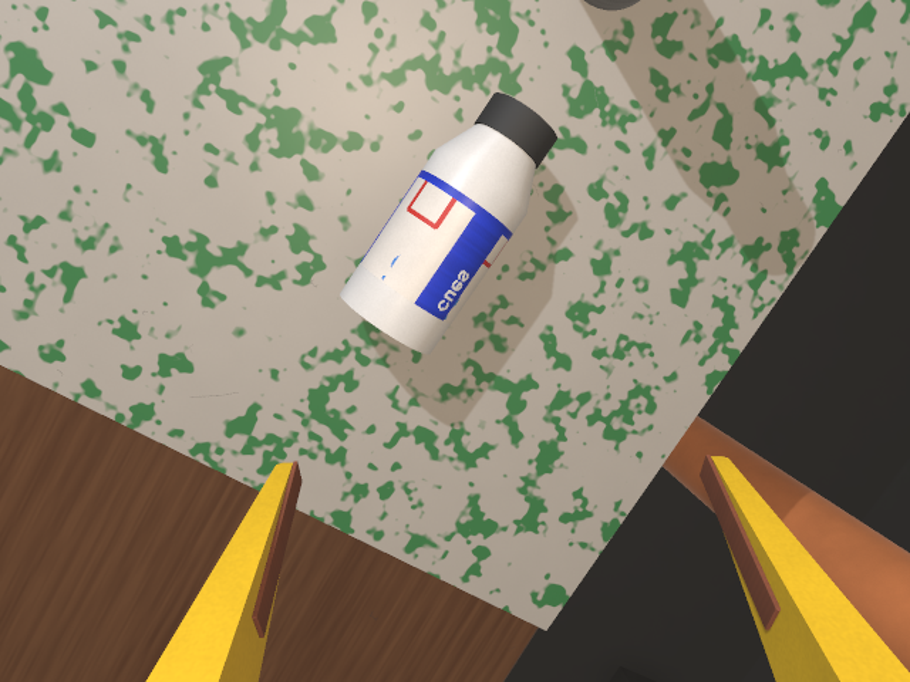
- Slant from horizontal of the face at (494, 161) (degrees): 26 deg
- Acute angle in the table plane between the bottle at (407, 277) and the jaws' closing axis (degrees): 54 deg
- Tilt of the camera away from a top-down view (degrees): 15 deg
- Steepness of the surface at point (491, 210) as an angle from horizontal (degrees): 17 deg
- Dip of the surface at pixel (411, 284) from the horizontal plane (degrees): 8 deg
